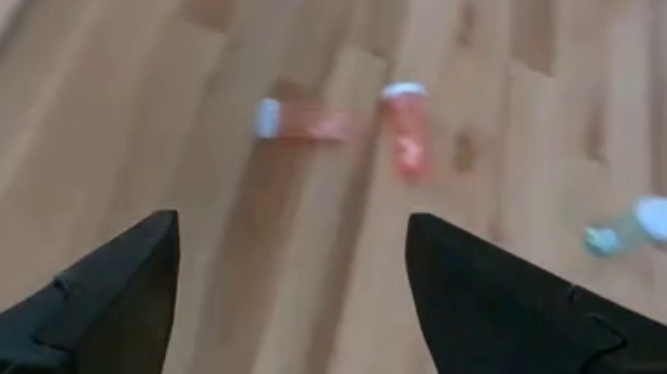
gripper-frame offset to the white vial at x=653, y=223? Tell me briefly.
It's 0.243 m right, 0.113 m down and 0.219 m forward.
